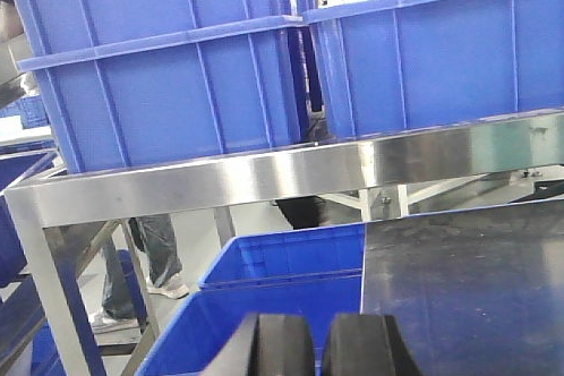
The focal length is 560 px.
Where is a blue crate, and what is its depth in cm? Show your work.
Pixel: (211, 90)
Edges: (50, 119), (294, 78)
Size in the image = √((294 - 50)² + (119 - 78)²) = 247 px
True size ≈ 32.0 cm
Distance = focal length · true size / size in the image = 560 · 32.0 / 247 = 72.6 cm
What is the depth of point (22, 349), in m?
1.08
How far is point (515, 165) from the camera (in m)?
0.64
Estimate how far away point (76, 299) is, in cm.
78.4
